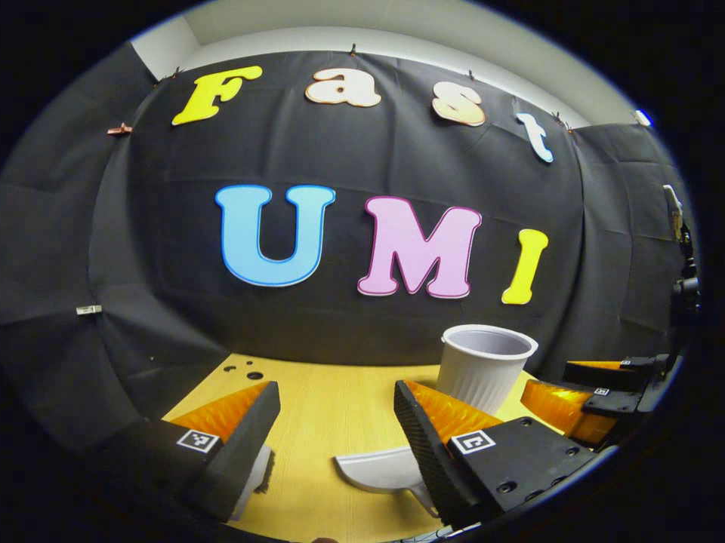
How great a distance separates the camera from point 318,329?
63.4cm

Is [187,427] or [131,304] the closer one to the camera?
[187,427]

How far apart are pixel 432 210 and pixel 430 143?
0.219 meters

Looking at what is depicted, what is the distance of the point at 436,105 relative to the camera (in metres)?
0.521

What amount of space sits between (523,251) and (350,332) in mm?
617

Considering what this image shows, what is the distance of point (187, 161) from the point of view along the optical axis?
47.5 centimetres

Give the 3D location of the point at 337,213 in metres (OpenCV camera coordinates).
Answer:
(-0.060, -0.163, 0.574)

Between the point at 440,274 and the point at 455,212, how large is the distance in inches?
7.74

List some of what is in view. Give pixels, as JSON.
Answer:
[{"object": "small broom", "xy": [254, 471]}]

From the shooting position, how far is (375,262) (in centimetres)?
60.8

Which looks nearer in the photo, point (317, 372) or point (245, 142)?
point (245, 142)

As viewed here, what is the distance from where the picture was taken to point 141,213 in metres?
0.478

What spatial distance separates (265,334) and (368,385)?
35.0 cm

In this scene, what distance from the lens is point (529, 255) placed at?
0.663 meters

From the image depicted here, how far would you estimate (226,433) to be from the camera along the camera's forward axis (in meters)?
0.062

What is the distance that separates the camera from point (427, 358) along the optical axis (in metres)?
0.704

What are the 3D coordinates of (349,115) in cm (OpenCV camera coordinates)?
(-2.2, -47.1, 51.4)
